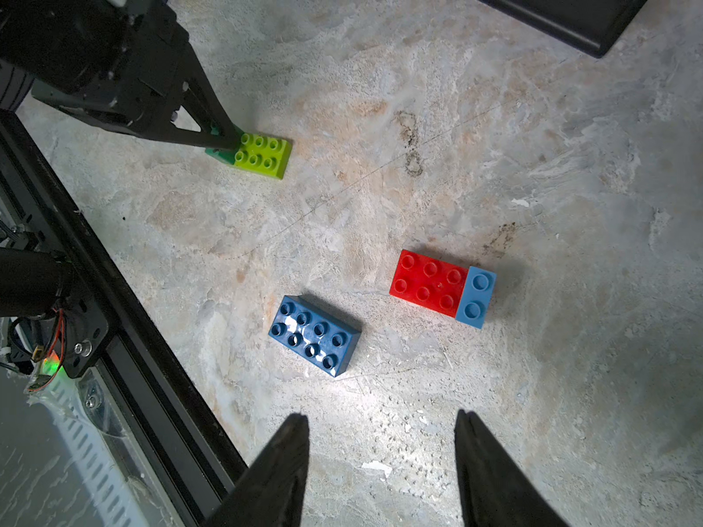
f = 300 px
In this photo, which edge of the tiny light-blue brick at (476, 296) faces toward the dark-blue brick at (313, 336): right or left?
Left
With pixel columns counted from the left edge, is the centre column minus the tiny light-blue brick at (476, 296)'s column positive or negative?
Negative
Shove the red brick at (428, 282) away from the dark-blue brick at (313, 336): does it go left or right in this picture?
Right
